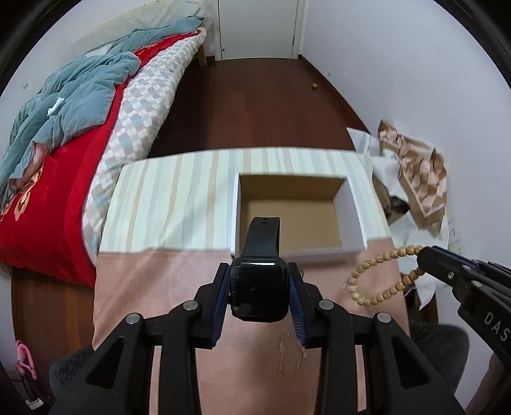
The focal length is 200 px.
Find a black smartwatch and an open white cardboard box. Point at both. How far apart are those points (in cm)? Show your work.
Black smartwatch: pixel (257, 292), depth ≈ 10.3 cm
Open white cardboard box: pixel (289, 252), depth ≈ 23.3 cm
Difference across the image ≈ 3.9 cm
Depth difference = 23.3 − 10.3 = 13.0 cm
Straight-line distance = √(difference across the image² + depth difference²) = √(3.9² + 13.0²) = 13.6 cm
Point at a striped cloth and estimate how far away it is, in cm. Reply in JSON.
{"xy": [172, 198], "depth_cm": 34.2}
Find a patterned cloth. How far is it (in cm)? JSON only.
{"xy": [415, 172], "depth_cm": 61.0}
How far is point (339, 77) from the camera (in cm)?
113.6
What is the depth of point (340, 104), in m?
1.252
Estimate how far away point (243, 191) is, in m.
0.314
